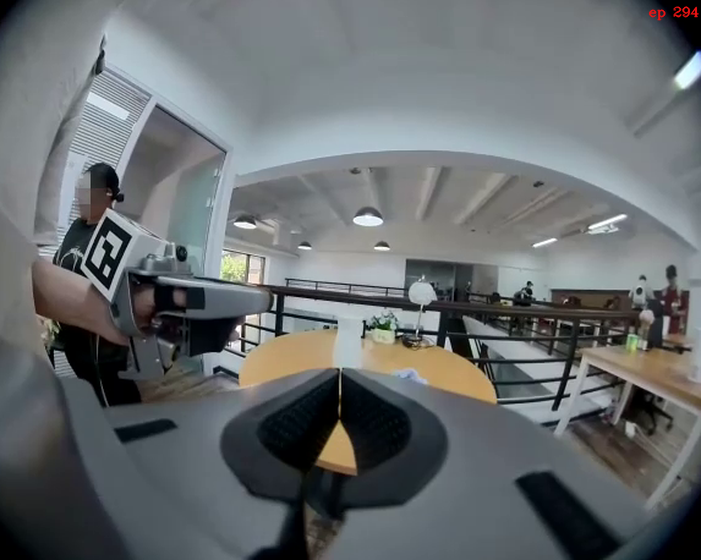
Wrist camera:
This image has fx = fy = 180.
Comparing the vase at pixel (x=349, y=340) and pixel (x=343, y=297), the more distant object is pixel (x=343, y=297).
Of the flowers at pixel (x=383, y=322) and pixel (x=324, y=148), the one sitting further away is pixel (x=324, y=148).
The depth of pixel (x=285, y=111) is 1.50 m.
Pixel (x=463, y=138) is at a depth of 1.12 m.
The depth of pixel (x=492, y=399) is 0.44 m.
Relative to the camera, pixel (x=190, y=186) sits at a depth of 1.30 m.
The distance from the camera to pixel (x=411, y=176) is 3.71 m.
